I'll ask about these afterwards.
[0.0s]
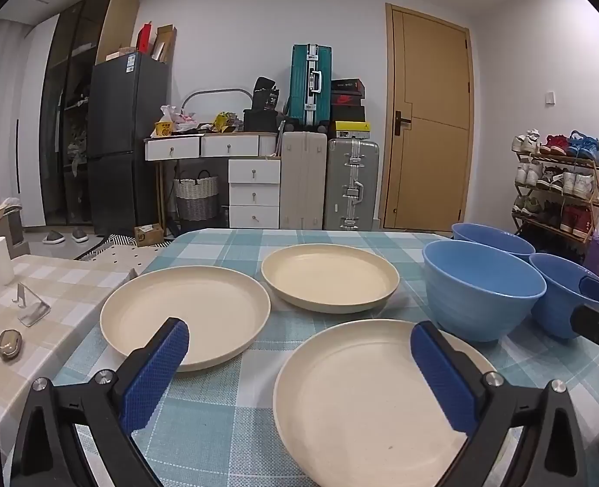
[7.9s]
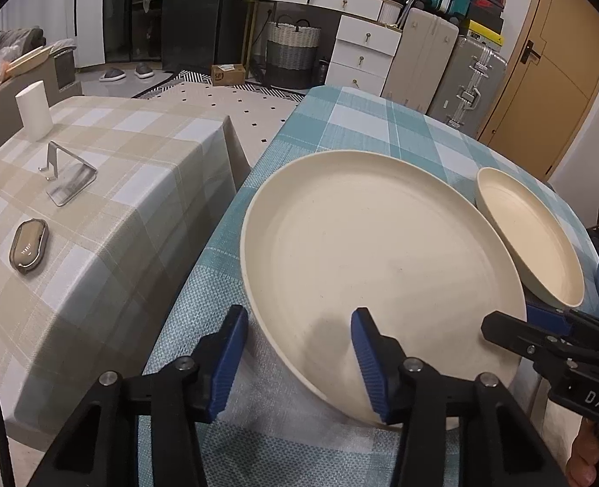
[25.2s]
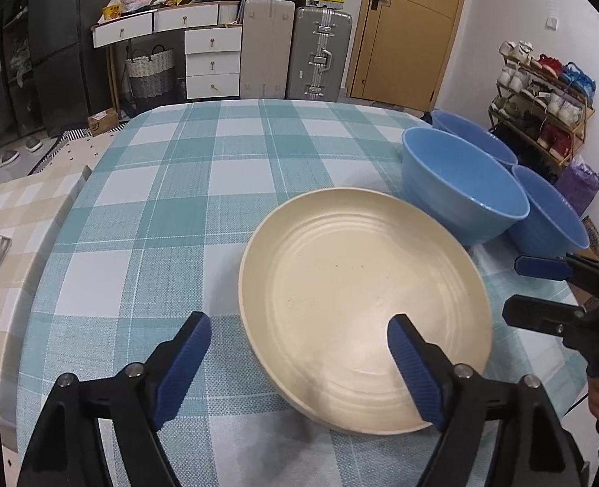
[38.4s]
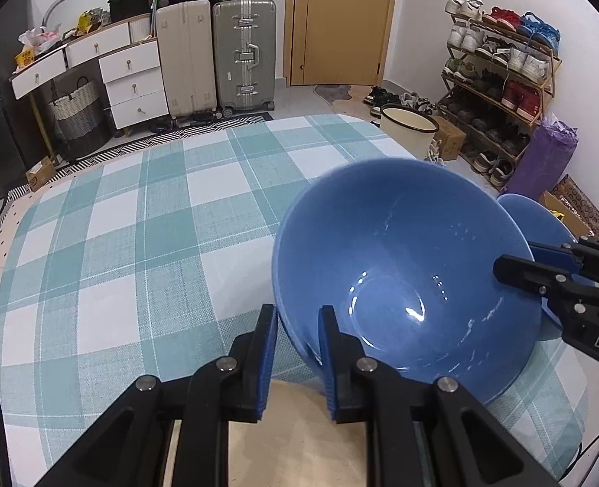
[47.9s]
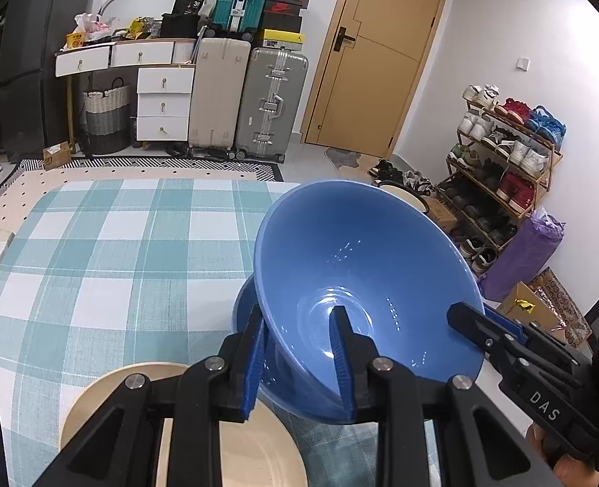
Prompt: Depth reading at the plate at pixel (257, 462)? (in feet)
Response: 0.7 feet.

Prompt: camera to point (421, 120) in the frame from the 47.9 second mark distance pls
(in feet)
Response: 8.3 feet.

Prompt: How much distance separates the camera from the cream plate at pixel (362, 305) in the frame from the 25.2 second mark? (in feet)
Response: 0.8 feet.

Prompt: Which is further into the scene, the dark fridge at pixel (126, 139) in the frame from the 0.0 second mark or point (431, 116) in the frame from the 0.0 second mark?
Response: Point (431, 116) in the frame from the 0.0 second mark.

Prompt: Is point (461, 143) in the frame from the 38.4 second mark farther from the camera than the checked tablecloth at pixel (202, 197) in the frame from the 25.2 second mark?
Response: Yes.

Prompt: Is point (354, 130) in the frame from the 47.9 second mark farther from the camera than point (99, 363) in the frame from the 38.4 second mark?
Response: Yes.

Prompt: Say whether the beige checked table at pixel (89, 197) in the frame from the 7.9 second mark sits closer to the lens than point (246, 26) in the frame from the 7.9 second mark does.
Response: Yes.

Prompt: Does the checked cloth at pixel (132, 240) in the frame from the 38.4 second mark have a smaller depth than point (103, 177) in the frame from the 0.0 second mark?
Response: Yes.

